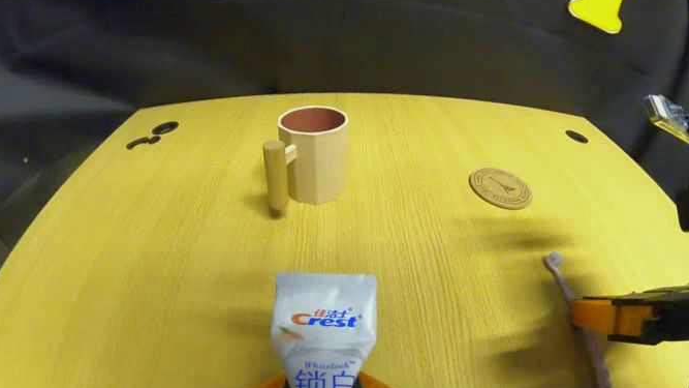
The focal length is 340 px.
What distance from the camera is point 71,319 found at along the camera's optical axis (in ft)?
0.739

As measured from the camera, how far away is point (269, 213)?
365 millimetres

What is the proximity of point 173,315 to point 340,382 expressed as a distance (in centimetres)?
21.1

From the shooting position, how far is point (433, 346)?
23.6 centimetres

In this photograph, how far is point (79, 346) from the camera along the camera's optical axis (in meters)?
0.203

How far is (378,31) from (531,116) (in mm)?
390

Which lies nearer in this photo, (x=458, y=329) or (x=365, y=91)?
(x=458, y=329)

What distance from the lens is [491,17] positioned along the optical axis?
19.03 inches

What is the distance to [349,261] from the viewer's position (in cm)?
31.1

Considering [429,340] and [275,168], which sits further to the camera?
[275,168]

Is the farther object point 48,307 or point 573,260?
point 573,260

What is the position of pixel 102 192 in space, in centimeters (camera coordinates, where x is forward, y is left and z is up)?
(39.4, 35.4, 1.4)

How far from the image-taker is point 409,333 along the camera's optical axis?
0.247 meters

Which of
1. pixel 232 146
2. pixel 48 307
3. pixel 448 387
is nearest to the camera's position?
pixel 448 387

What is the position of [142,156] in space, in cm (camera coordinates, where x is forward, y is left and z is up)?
(47.2, 33.1, 8.1)

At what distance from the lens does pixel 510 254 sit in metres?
0.322

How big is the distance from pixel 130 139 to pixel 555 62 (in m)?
0.868

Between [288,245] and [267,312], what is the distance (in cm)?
8.8

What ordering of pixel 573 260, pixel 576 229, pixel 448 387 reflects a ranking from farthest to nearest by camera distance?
pixel 576 229, pixel 573 260, pixel 448 387

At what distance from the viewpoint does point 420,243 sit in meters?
0.333

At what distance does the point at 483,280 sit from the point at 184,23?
0.643 meters

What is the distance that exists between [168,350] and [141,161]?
0.367 metres

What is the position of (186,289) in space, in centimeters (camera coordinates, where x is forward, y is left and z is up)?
(27.2, 14.8, -9.8)
